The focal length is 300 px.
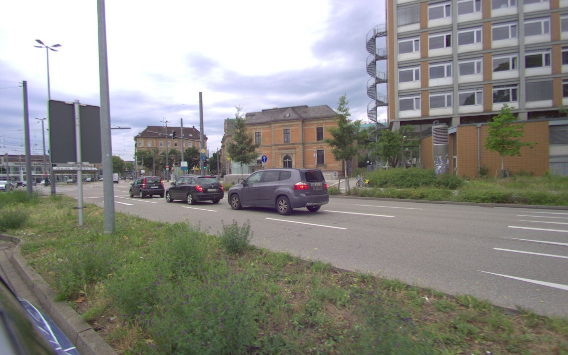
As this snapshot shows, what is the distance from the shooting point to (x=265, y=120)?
5820 cm

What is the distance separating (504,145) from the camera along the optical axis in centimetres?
2022

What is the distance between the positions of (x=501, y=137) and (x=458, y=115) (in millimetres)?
17293

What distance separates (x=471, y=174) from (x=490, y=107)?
49.3ft

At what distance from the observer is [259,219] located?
956cm

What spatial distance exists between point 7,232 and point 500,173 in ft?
101

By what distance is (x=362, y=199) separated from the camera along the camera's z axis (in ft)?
56.0

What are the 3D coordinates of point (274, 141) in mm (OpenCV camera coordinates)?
(-1047, -6420, 55886)

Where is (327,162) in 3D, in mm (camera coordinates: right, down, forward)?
(8733, -2474, 53428)

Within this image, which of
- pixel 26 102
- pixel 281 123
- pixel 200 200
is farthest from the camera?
pixel 281 123

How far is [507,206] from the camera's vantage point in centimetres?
1246

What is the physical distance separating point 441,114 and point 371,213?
3203cm

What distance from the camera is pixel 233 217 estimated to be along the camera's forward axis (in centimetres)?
1025

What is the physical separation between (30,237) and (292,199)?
702cm

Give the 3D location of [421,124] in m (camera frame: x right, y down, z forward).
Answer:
(18.79, -6.62, 39.07)

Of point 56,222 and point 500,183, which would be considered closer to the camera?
point 56,222

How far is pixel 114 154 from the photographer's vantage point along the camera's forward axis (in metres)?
6.33

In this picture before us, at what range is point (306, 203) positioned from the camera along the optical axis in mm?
9652

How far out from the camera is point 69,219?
9243 mm

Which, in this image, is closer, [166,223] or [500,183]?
[166,223]

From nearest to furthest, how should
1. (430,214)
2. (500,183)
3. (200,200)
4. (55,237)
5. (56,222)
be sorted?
1. (55,237)
2. (56,222)
3. (430,214)
4. (200,200)
5. (500,183)

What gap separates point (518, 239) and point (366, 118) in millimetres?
44407

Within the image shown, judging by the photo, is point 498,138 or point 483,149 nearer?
point 498,138
